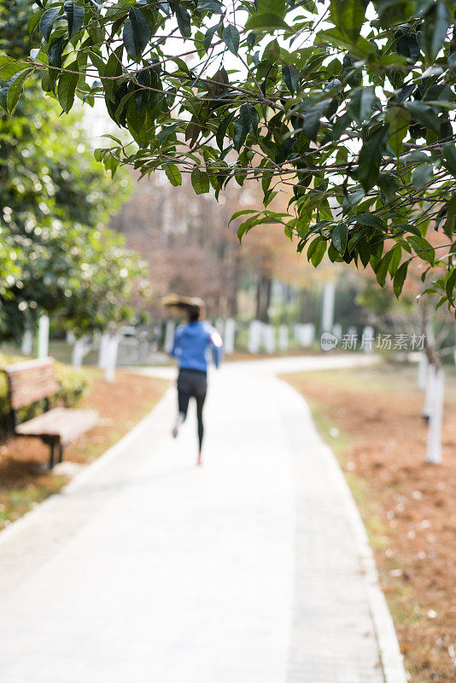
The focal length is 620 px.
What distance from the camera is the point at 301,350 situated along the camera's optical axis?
38.3m

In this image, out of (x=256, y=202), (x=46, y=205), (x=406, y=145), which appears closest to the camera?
(x=406, y=145)

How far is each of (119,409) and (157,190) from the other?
21304 millimetres

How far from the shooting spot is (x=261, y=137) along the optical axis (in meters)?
1.99

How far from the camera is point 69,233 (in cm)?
702

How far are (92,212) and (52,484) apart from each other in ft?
13.2

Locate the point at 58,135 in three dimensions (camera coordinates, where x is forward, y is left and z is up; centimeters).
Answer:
(748, 205, 249)

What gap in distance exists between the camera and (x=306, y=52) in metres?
1.71

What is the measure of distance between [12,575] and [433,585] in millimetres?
3152

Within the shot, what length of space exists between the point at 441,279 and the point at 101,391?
1287 cm

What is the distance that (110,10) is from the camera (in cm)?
183

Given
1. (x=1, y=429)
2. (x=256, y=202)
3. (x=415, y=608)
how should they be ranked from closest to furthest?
1. (x=415, y=608)
2. (x=1, y=429)
3. (x=256, y=202)

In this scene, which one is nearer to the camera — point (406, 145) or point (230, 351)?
point (406, 145)

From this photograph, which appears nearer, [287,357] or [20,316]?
[20,316]

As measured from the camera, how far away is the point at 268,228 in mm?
30406

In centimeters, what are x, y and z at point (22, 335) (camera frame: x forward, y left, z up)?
(704, 233, 7)

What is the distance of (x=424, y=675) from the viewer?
352cm

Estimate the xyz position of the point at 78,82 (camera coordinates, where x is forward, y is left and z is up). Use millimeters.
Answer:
(2027, 490, 848)

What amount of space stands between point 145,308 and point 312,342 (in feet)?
63.4

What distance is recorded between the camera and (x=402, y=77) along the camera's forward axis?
1.88m

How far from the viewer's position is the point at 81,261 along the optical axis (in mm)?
7352

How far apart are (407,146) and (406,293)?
10.8 m

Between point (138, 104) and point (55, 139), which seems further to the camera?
point (55, 139)
